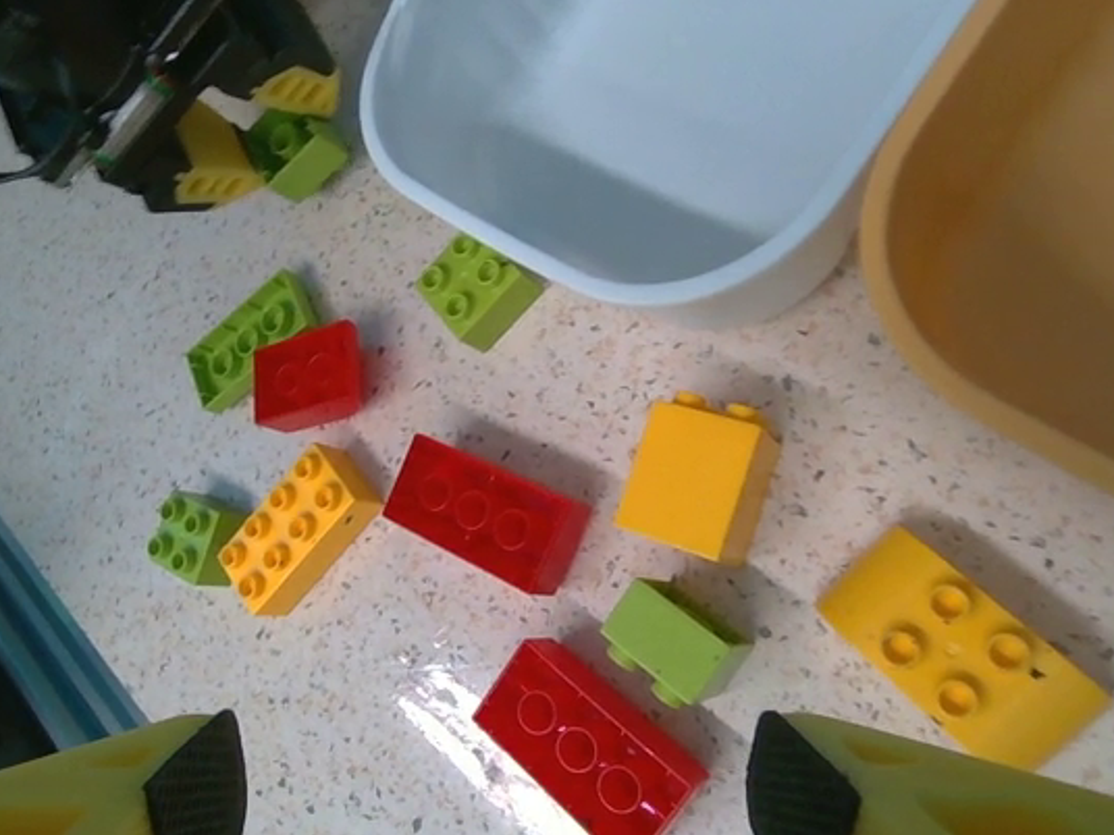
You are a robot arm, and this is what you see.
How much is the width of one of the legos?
3.2 centimetres
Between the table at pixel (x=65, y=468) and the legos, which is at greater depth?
The table
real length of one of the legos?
6.6 centimetres
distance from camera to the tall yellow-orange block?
22.1 centimetres
